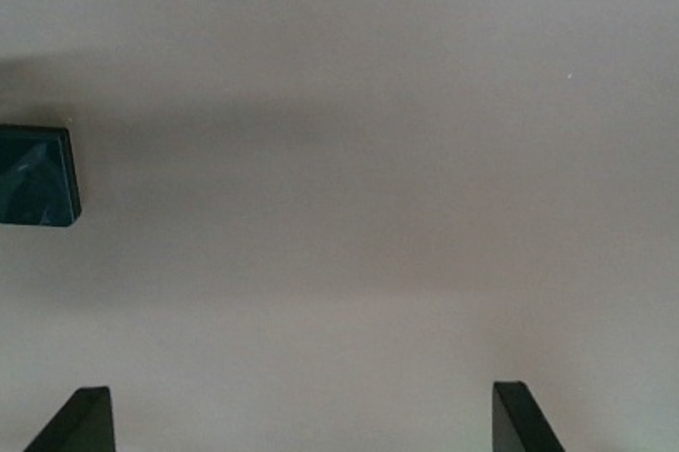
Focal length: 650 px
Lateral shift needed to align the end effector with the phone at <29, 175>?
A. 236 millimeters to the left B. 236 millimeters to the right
A. 236 millimeters to the left
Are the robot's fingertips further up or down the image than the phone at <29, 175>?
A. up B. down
B. down
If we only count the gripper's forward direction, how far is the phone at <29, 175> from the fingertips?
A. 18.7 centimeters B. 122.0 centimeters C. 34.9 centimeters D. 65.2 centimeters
C. 34.9 centimeters
